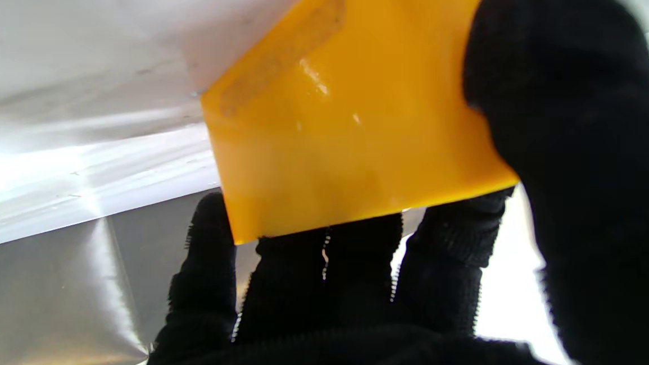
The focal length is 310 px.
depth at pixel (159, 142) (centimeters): 16.3
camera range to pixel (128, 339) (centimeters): 36.8
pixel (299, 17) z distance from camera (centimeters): 7.9
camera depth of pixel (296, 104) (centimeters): 8.3
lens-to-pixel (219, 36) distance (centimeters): 8.5
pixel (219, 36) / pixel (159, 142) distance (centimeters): 9.9
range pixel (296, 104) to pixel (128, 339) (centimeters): 41.9
